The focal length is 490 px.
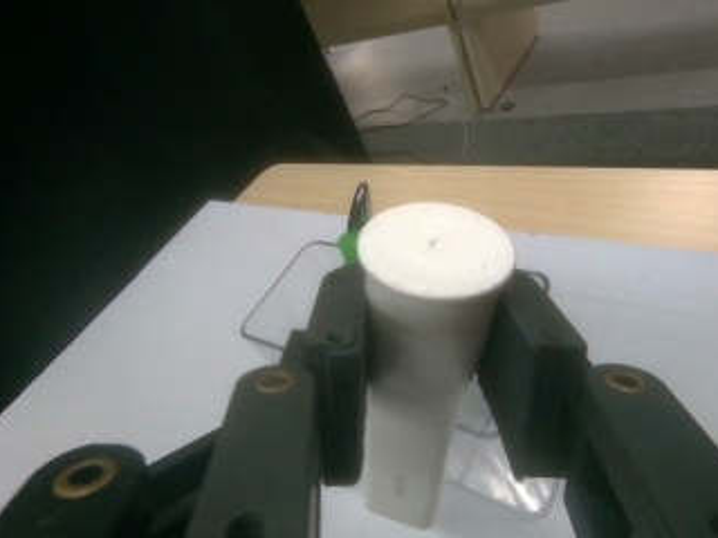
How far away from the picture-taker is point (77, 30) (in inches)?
44.65

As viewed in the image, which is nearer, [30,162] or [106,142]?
[30,162]

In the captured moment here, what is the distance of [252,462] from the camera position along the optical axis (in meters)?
0.055

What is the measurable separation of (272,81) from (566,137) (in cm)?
91.8

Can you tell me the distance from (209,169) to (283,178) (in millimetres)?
918

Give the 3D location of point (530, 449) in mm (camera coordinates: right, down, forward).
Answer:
(27, 29, 76)

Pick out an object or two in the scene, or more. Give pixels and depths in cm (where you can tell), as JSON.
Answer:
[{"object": "green cap", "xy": [348, 247]}, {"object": "box", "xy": [268, 321], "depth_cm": 23.8}, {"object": "white cylinder", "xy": [434, 326], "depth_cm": 8.3}]

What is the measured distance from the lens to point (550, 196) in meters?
0.383

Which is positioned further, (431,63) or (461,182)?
(431,63)

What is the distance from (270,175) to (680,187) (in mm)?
444

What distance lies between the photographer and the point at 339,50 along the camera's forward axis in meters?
2.907

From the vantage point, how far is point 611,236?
33.1cm

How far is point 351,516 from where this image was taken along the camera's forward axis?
0.252 meters

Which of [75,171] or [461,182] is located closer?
[461,182]

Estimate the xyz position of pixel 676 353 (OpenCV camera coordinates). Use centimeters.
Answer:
(16.1, 4.3, 23.8)

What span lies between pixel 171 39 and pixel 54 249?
0.618 meters

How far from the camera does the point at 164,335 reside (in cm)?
43.4

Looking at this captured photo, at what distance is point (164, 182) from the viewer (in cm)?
132.9
